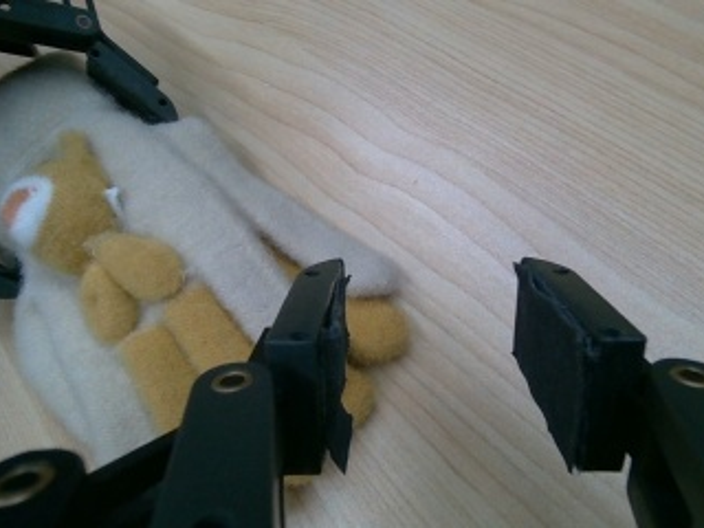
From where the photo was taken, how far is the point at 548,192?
0.563 ft

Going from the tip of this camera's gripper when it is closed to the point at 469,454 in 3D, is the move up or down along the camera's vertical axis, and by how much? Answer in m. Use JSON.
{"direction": "down", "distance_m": 0.050}

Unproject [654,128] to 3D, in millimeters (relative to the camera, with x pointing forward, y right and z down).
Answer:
(174, 117, -52)

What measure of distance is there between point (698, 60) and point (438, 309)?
0.496ft

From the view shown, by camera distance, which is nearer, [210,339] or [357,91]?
[210,339]

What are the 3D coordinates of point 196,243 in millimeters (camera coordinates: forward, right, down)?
(159, -50, -7)

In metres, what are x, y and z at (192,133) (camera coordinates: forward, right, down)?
(0.183, -0.059, -0.049)

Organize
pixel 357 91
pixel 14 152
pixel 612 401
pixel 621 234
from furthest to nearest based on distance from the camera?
1. pixel 357 91
2. pixel 14 152
3. pixel 621 234
4. pixel 612 401

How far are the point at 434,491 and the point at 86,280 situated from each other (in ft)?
0.396

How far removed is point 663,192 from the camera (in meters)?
0.162

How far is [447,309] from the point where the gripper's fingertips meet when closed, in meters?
0.052

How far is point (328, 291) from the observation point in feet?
0.286

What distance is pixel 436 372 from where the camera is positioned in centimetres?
15.2

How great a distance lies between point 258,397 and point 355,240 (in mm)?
113

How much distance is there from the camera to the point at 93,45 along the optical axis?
189 mm

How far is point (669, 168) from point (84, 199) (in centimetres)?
20.0

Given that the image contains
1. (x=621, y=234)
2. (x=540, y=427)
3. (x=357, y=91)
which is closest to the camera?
(x=540, y=427)

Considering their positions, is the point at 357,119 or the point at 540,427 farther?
the point at 357,119

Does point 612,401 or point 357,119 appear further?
point 357,119

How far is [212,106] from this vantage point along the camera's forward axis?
22.8 cm

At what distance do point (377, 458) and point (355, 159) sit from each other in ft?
0.376

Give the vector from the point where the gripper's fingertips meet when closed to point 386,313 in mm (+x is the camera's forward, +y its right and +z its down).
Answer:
(43, -7, 9)

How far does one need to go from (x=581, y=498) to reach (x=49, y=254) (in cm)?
17.4

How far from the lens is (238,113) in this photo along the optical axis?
0.729 ft

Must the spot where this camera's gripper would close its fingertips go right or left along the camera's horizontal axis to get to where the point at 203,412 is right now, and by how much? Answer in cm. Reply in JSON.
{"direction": "left", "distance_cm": 3.7}

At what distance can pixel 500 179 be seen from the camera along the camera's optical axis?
0.178m

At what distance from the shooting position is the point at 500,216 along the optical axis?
17.1 cm
